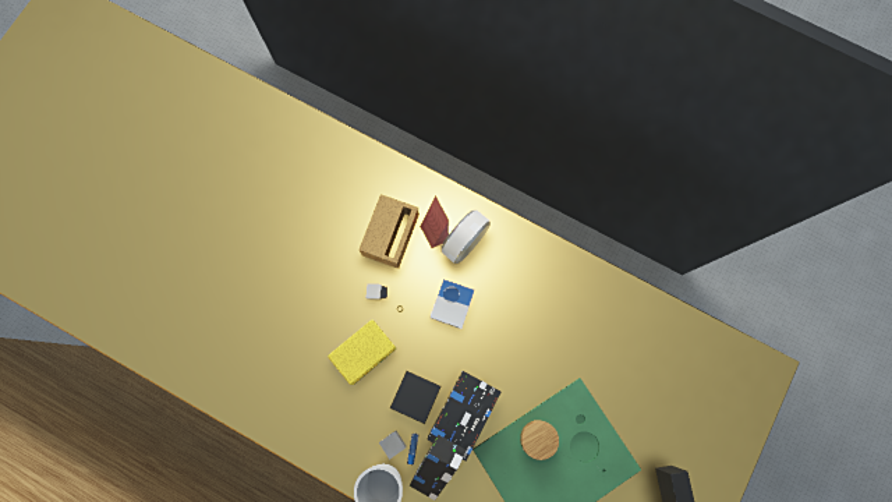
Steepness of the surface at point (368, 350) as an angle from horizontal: 0°
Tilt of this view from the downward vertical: 12°
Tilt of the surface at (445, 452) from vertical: 60°
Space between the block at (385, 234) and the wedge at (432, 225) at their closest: 7 millimeters
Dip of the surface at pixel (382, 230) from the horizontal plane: 0°
